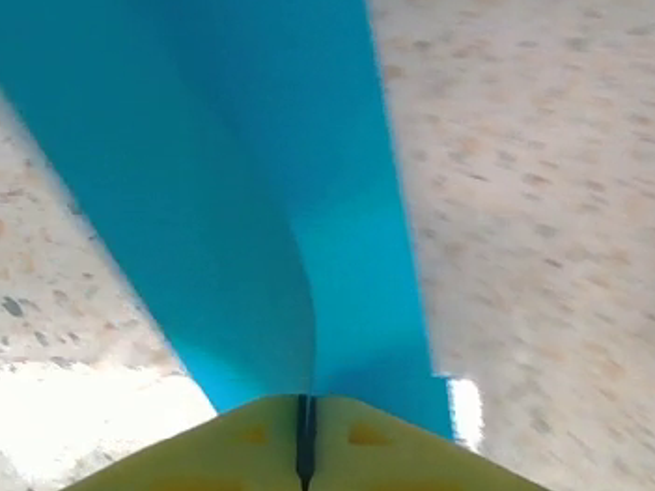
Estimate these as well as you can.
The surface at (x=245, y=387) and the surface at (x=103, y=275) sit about 4.1 cm from each other.
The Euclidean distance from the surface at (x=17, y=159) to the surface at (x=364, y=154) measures 7.4 cm.
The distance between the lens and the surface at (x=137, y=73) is 14.6 cm.
